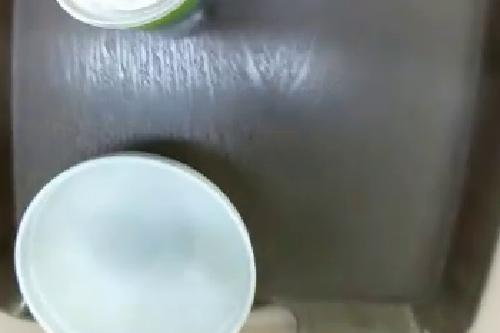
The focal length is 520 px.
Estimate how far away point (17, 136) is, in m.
0.274
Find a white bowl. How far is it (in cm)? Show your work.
Pixel: (135, 256)
Edge pixels: (16, 264), (253, 264)
Span in the image = 253 - 16 = 237 px
True span: about 11.6 cm
Distance = focal length * true span / span in the image = 520 * 11.6 / 237 = 25.5 cm
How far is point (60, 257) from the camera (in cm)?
26.2
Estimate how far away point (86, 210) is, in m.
0.261
